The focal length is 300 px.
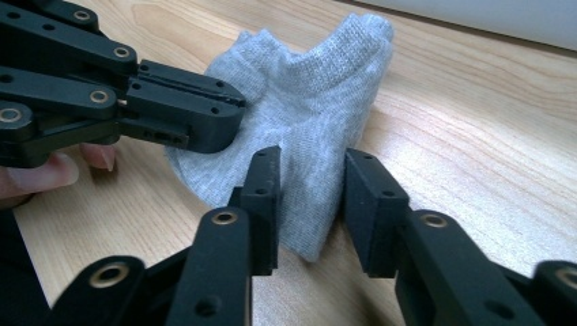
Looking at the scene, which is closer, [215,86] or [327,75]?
[327,75]

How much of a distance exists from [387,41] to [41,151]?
0.111 metres

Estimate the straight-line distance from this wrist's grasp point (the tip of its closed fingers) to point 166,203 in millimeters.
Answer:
67

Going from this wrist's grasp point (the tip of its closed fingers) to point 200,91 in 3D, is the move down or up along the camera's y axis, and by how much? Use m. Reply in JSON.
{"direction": "up", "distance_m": 0.034}

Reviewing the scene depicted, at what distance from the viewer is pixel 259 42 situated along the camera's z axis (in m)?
0.117

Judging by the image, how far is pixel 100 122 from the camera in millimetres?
94

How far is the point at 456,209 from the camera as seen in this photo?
10.0 cm

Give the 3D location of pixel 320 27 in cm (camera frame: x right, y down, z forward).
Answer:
(1.8, -7.6, 16.7)

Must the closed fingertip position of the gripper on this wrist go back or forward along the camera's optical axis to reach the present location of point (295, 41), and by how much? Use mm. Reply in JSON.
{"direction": "forward", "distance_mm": 54}

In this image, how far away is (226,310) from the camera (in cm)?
4.4

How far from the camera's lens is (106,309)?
4.6cm

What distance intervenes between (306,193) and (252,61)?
0.202 feet

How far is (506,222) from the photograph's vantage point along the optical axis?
9.5cm

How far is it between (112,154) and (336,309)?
120 mm

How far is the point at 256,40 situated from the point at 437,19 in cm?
9.2

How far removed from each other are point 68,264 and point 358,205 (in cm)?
12.9

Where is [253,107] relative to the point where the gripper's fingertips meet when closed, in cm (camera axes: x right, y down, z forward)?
(-2.2, -2.8, 0.6)

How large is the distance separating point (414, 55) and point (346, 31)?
0.216 feet

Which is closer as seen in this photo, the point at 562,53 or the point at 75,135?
the point at 75,135

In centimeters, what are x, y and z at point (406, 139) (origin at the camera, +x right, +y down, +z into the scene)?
(4.7, -0.9, 11.8)

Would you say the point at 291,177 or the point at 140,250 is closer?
the point at 291,177

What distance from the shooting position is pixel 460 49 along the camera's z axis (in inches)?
5.31

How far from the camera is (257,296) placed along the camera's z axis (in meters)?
0.102

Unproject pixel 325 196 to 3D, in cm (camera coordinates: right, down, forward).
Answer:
(1.1, 1.0, 8.8)

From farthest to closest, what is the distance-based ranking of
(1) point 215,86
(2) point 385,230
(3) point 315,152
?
(1) point 215,86
(3) point 315,152
(2) point 385,230

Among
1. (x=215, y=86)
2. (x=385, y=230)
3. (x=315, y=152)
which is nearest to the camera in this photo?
(x=385, y=230)

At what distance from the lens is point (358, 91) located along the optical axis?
0.093m
